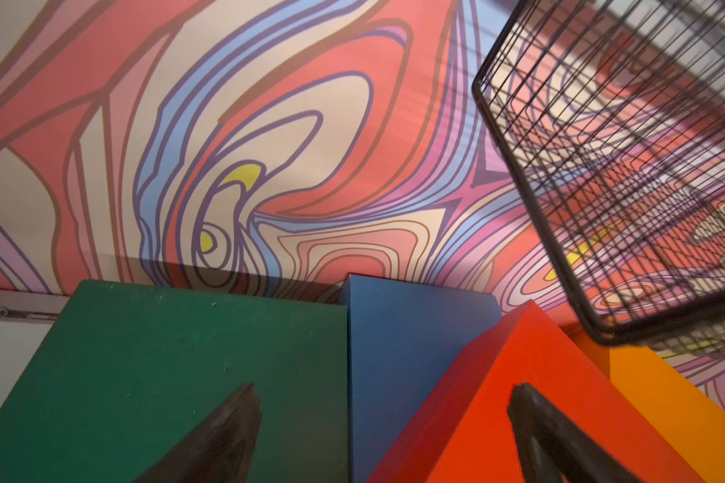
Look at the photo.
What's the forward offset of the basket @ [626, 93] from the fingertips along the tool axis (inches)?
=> ~7.6 inches
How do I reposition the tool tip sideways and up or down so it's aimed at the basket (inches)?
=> right by 7.9 inches and up by 3.5 inches
